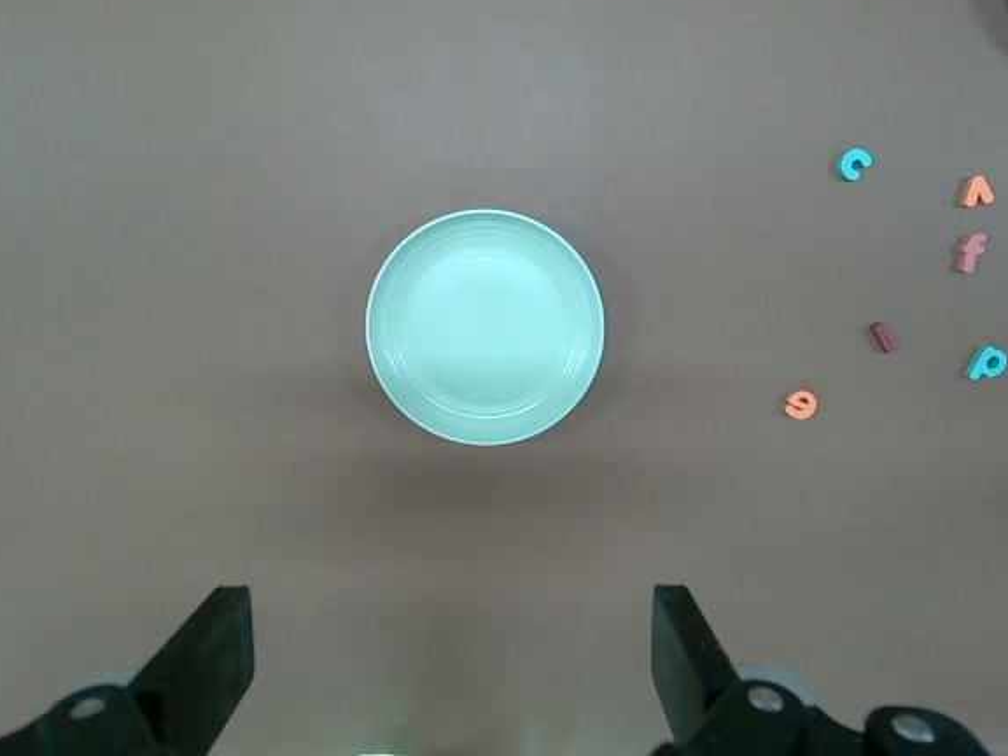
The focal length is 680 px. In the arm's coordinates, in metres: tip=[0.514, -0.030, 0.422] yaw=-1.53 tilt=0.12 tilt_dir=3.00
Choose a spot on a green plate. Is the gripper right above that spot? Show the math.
Green plate: pixel (485, 314)
Spot straight below the gripper: (495, 313)
Error right in the picture ≈ -0.009 m
Error up in the picture ≈ 0.000 m
Picture right, in the arm's axes = (cos(yaw), sin(yaw)) = (cos(-1.53), sin(-1.53)) = (0.041, -0.999)
Picture up, in the arm's axes = (-sin(yaw), cos(yaw)) = (0.999, 0.041)
Move = error right × picture right + error up × picture up = -0.009 × (0.041, -0.999) + 0.000 × (0.999, 0.041) = (0.000, 0.009) m
Goal = tip + move = (0.514, -0.030) + (0.000, 0.009) = (0.514, -0.021) m
Distance to move = √(0.000² + 0.009²) = 0.009 m
Lined up (within 0.02 m)? 0.009 < 0.02, so yes
